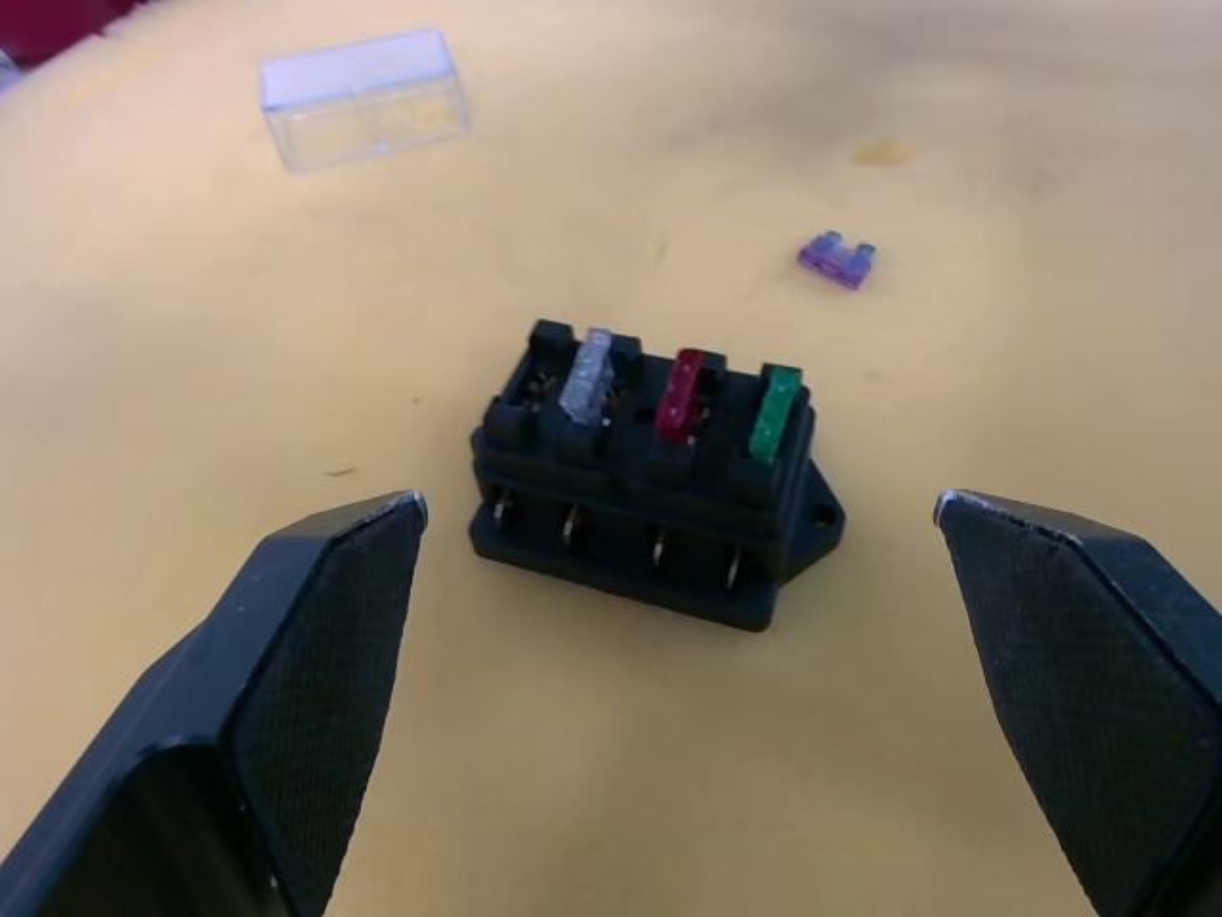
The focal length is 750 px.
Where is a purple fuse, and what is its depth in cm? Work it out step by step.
Position in the image: (846, 266)
Endpoints: (812, 243), (867, 270)
Apparent size = sqrt((867 - 812)^2 + (270 - 243)^2) = 61 px
True size: about 1.8 cm
Depth = focal length * true size / apparent size = 750 * 1.8 / 61 = 22.1 cm
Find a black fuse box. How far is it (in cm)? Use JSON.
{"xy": [673, 491], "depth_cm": 13.3}
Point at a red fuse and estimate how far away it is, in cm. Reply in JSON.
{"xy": [676, 415], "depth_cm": 13.1}
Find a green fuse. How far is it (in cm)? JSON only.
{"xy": [787, 381], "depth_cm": 13.4}
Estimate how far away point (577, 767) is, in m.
0.129
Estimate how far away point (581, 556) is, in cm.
14.6
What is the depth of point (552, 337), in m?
0.149
